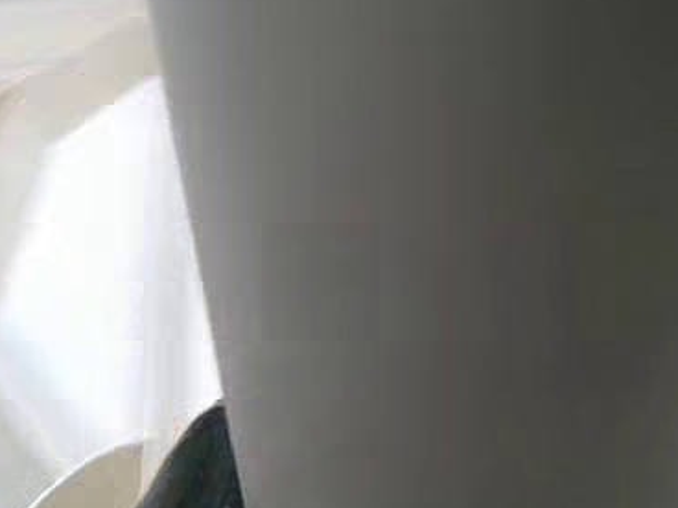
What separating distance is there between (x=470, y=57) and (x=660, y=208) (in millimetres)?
14

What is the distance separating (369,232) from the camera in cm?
4.5

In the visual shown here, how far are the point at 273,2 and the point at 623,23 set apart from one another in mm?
18

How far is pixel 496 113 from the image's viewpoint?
0.04m

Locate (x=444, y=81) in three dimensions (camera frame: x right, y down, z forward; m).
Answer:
(0.006, -0.009, 0.040)

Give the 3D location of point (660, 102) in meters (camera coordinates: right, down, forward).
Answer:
(0.017, -0.008, 0.039)

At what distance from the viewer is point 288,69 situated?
4.3 centimetres

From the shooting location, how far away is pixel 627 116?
3.9 cm

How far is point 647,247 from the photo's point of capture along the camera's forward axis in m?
0.04

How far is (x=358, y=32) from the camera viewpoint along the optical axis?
0.04m

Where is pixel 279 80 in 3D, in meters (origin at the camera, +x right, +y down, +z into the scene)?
(-0.003, -0.010, 0.043)

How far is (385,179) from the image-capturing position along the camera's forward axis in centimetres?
4.3

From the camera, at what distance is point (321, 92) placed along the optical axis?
42 millimetres

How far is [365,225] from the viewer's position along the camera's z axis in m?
0.04
